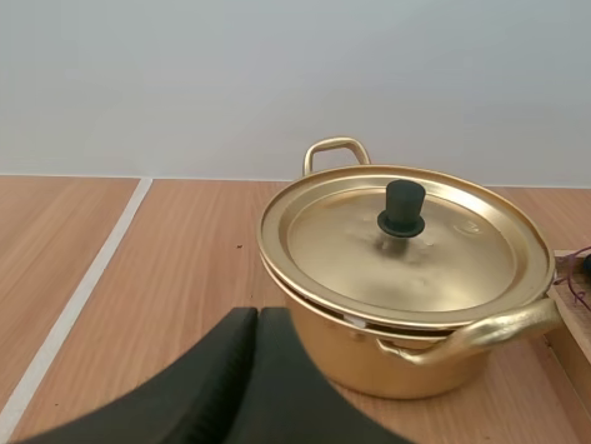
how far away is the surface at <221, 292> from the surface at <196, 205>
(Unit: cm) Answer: 12.6 centimetres
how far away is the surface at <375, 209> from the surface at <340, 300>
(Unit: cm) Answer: 9.2 centimetres
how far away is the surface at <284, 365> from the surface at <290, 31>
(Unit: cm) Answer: 38.4 centimetres
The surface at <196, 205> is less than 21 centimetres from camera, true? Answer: no
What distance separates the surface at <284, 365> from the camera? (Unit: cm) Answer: 8.7 centimetres
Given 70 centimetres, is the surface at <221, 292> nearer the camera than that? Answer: yes
